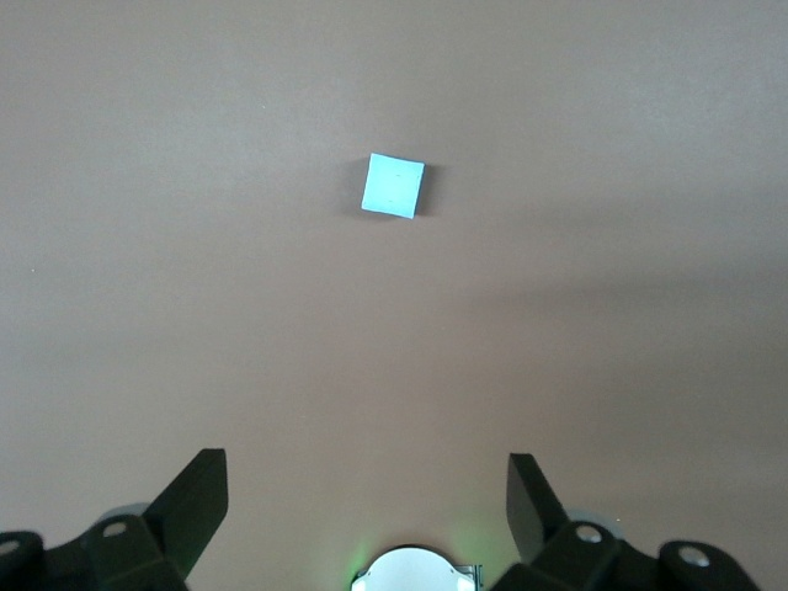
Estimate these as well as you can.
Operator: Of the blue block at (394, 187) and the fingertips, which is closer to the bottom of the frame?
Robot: the fingertips
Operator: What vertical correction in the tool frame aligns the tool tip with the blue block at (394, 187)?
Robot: up 15 cm
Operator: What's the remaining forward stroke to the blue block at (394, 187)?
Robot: 37 cm
